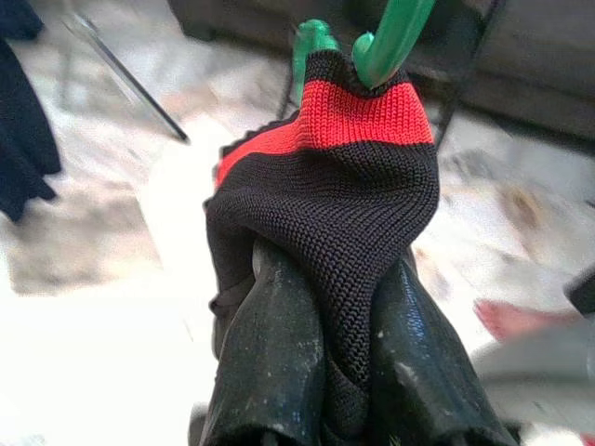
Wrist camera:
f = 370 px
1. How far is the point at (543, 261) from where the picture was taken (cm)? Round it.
96 cm
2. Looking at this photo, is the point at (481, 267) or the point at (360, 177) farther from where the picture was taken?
the point at (481, 267)
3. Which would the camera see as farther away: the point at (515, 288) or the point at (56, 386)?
the point at (515, 288)
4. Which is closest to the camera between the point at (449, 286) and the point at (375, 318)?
the point at (375, 318)
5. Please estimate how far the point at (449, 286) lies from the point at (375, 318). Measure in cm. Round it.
92 cm
